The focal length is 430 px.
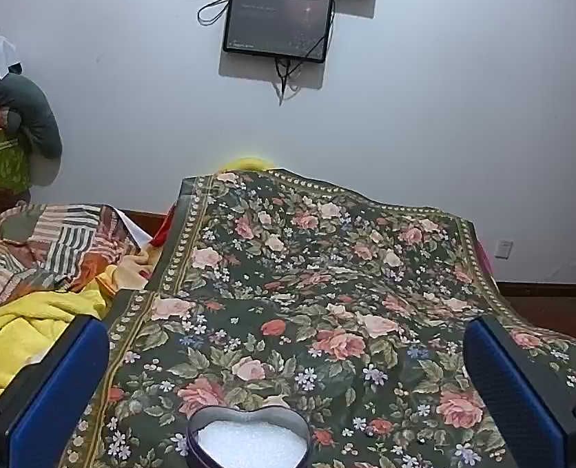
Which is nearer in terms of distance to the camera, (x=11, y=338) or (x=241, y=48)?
(x=11, y=338)

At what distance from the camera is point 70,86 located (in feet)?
5.15

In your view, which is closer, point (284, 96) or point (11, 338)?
point (11, 338)

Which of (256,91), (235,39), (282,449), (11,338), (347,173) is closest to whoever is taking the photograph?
(282,449)

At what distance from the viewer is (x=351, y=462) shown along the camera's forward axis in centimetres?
33.2

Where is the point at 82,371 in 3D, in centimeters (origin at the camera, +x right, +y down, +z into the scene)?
(-5.2, 3.6, 9.4)

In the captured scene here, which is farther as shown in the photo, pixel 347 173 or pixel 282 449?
pixel 347 173

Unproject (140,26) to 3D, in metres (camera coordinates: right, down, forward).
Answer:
(-0.605, -0.837, 1.504)

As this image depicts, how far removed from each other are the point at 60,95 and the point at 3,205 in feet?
2.29

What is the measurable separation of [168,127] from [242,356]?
1.42 m

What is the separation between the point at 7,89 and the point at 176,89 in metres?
0.70

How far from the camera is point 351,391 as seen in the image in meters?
0.41

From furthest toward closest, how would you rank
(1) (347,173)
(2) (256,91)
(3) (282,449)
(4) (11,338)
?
(1) (347,173)
(2) (256,91)
(4) (11,338)
(3) (282,449)

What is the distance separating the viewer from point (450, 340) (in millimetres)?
487

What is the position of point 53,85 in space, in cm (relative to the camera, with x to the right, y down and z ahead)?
(-102.9, -62.8, 156.2)

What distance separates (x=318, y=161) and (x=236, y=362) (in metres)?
1.38

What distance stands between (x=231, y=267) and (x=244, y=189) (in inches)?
9.57

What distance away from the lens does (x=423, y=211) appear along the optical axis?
1107 mm

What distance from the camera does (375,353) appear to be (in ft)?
1.51

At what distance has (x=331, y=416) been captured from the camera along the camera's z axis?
387 mm

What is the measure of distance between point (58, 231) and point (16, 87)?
2.437 feet

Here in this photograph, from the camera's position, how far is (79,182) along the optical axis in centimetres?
173.0

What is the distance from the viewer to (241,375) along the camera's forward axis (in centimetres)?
42.2
